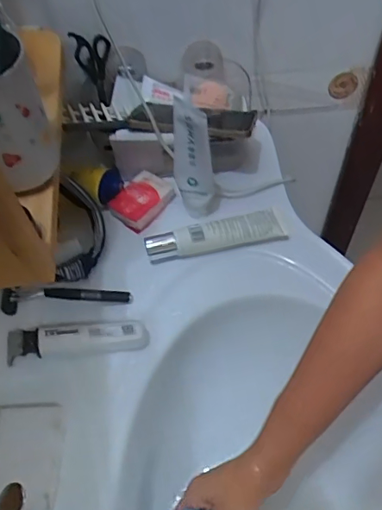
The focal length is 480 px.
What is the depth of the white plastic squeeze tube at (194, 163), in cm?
59.0
